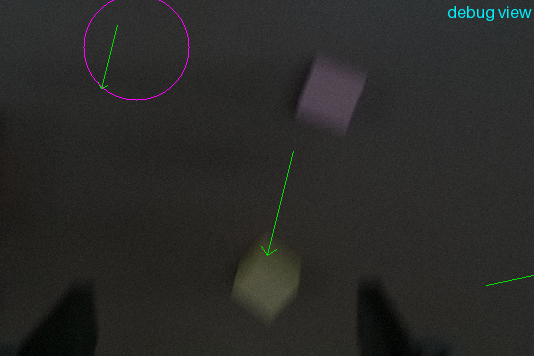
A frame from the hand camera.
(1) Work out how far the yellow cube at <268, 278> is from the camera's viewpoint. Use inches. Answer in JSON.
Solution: {"result_in": 21.9}
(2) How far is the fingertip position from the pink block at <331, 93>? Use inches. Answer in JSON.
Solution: {"result_in": 13.9}
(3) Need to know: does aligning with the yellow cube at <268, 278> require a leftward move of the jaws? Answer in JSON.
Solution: {"result": false}
